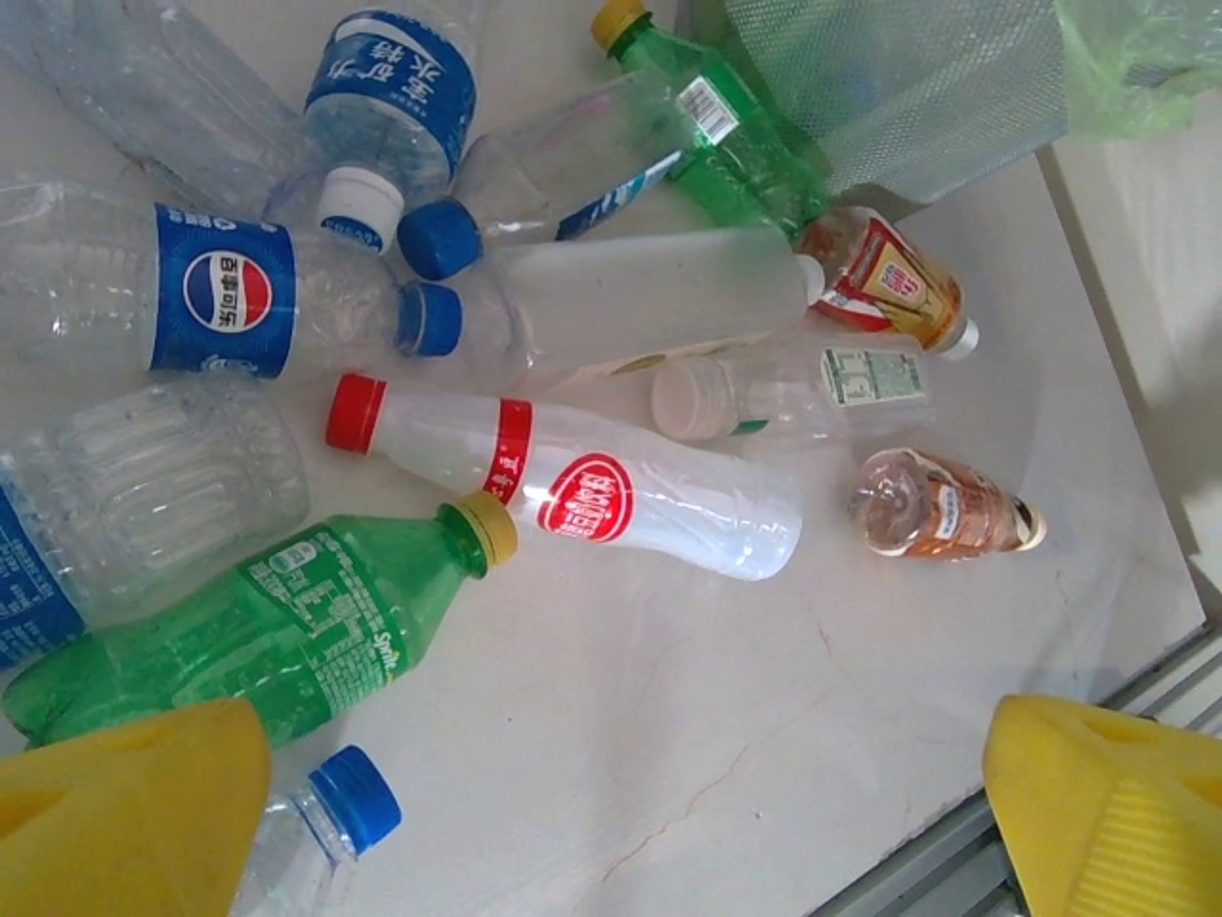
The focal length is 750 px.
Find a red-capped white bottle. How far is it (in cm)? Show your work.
Location: (575, 472)
Edge pixels: (335, 403), (796, 539)
Size in pixels = √((796 − 335)² + (539 − 403)²) = 481 px
Real size ≈ 20.0 cm
Depth = focal length × real size / size in pixels = 750 × 20.0 / 481 = 31.2 cm
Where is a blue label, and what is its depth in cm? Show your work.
Location: (226, 276)
Edge pixels: (222, 365), (227, 220)
Size in pixels = √((227 − 222)² + (365 − 220)²) = 145 px
Real size ≈ 4.8 cm
Depth = focal length × real size / size in pixels = 750 × 4.8 / 145 = 24.8 cm
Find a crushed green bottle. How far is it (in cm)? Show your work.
Location: (319, 619)
Edge pixels: (235, 567), (313, 729)
Size in pixels = √((313 − 235)² + (729 − 567)²) = 180 px
Real size ≈ 5.6 cm
Depth = focal length × real size / size in pixels = 750 × 5.6 / 180 = 23.3 cm
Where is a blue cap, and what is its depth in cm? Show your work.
Location: (350, 784)
Edge pixels: (331, 756), (383, 836)
Size in pixels = √((383 − 331)² + (836 − 756)²) = 95 px
Real size ≈ 3.1 cm
Depth = focal length × real size / size in pixels = 750 × 3.1 / 95 = 24.5 cm
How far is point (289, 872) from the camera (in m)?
0.246
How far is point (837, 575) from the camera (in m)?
0.426
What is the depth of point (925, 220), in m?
0.557
